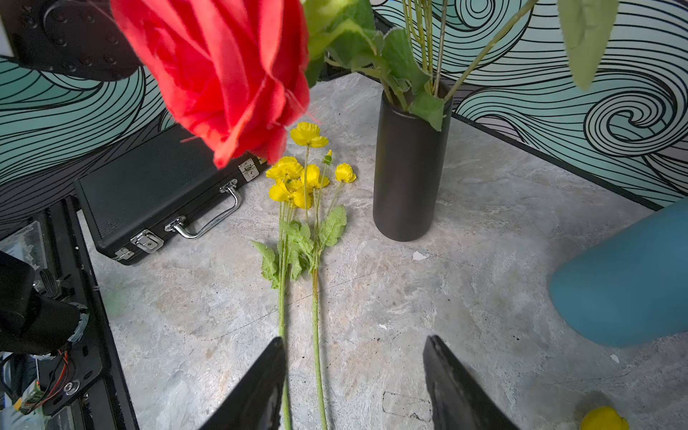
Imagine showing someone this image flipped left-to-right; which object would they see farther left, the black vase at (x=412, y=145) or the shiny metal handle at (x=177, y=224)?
the black vase
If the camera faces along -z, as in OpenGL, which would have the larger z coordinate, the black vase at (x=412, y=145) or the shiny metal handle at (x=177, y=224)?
the black vase
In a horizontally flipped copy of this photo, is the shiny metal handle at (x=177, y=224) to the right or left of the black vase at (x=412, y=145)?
right
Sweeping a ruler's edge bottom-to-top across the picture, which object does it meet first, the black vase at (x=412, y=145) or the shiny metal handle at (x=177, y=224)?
the shiny metal handle
